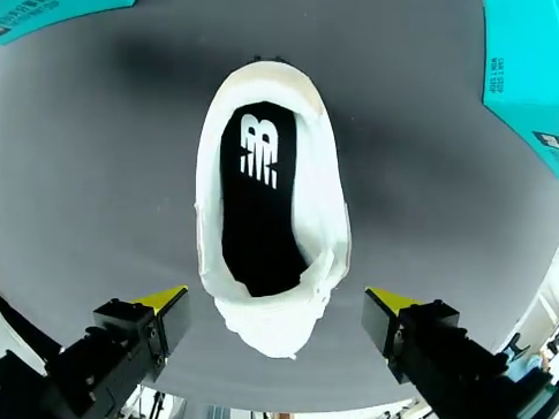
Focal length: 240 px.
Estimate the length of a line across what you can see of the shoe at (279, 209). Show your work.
Physical size ≈ 9.3 cm
Edge pixels: (196, 209), (346, 209)
Size in the image = 346 − 196 = 150 px
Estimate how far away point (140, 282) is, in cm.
26.2
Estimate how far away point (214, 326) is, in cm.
28.5
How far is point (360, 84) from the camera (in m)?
0.202
